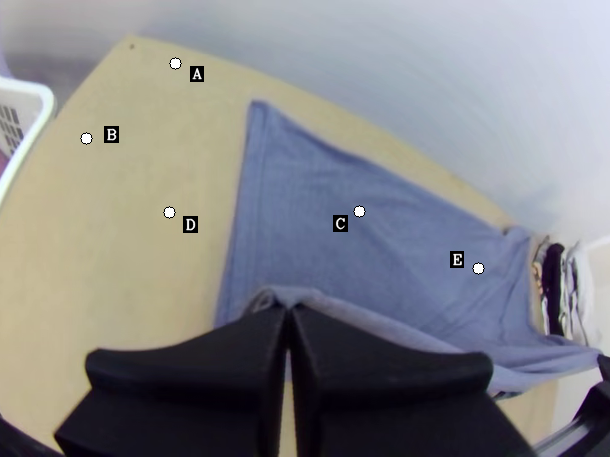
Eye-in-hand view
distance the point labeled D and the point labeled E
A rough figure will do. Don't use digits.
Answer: forty-six centimetres
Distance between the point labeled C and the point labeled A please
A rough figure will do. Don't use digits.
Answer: thirty-one centimetres
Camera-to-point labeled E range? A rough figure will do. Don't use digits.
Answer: forty-two centimetres
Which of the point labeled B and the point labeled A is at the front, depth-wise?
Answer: the point labeled B
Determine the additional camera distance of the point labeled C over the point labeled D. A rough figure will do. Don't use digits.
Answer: nine centimetres
